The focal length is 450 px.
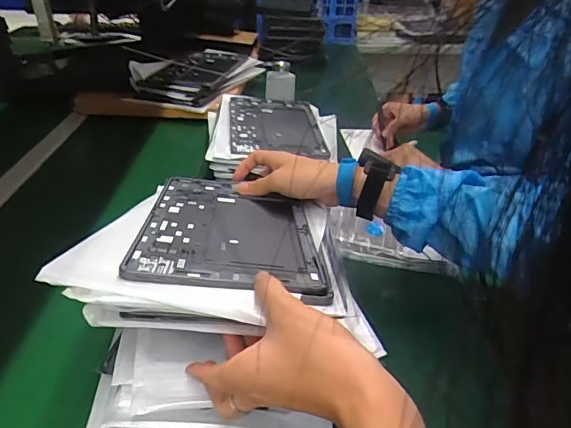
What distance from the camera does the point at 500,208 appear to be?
48.2cm

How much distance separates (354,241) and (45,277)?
39.7cm

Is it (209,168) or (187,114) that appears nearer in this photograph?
(209,168)

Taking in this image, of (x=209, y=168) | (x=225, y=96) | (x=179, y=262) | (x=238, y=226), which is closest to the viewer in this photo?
(x=179, y=262)

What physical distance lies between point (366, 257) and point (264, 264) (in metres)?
0.242

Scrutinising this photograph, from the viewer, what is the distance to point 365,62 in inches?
43.13

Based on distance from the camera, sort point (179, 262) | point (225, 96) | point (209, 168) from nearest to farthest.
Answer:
1. point (179, 262)
2. point (209, 168)
3. point (225, 96)

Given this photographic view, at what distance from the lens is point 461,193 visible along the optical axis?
48.3cm

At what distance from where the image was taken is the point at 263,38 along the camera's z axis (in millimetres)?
988

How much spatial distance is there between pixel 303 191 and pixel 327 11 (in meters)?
0.654

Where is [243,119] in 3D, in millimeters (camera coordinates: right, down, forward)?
(-71, -162, 776)

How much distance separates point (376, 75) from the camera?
1.120 m

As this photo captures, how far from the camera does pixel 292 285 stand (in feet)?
1.227

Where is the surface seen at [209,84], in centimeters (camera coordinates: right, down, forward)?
(-14.4, -24.5, 85.9)

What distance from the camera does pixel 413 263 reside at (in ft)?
1.980

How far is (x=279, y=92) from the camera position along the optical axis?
35.16 inches

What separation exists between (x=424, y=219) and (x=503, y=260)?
10.0 centimetres

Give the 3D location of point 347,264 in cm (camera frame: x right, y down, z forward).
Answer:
(8.2, 6.7, 60.2)

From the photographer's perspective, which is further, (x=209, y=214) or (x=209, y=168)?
(x=209, y=168)

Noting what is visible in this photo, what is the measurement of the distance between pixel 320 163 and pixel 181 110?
435 mm

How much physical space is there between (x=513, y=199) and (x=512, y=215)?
0.017 metres

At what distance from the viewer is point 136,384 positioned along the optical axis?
1.254 ft

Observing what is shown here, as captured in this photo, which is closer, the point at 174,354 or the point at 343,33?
the point at 174,354
